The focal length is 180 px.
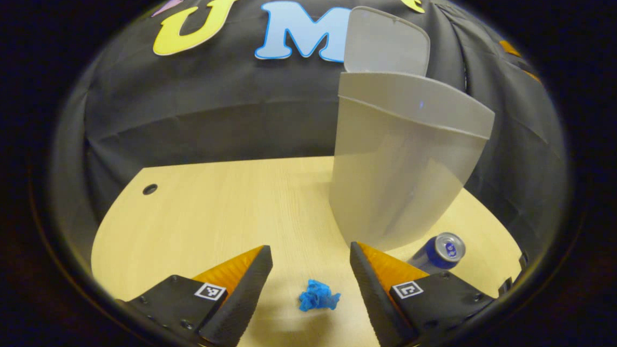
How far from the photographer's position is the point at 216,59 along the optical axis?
40.6cm

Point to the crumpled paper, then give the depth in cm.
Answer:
[318, 296], 18.7 cm

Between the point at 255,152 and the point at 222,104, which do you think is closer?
the point at 222,104

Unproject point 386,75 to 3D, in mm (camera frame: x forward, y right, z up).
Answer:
(135, 79, 112)

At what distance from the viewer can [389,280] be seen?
7.9cm

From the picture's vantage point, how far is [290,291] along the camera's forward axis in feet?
0.670

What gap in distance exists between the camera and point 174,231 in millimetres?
270

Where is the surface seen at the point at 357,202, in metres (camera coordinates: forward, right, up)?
(0.247, 0.073, -0.048)

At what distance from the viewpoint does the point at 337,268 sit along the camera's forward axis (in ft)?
0.803

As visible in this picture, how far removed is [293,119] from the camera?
610 mm

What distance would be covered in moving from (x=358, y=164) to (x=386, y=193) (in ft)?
0.225

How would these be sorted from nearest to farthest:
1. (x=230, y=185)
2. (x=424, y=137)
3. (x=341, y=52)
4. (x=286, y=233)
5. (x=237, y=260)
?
(x=237, y=260), (x=424, y=137), (x=286, y=233), (x=230, y=185), (x=341, y=52)

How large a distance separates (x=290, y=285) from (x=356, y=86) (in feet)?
1.130

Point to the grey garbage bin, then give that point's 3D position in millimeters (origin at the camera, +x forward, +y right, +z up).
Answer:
[400,175], at (168, 100, -2)

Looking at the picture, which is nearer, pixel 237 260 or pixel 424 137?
pixel 237 260

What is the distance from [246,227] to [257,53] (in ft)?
1.975

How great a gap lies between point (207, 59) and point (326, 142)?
60.4 cm

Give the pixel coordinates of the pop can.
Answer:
(438,251)

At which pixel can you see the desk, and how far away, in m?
(223, 206), 0.361 m

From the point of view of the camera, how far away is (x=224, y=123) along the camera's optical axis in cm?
55.0

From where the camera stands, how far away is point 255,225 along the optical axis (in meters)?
0.324
